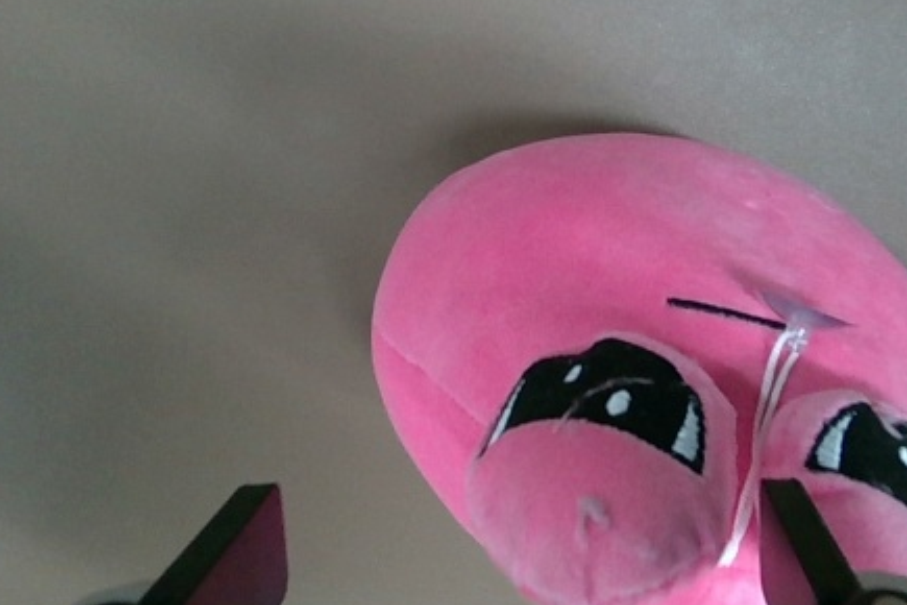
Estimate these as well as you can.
Prompt: What does the arm have to do, in the gripper's frame, to bring its fingertips to the toy (cm)? Tell me briefly.
Response: Go 2.5 centimetres to the right, 2.7 centimetres up and 3.1 centimetres forward.

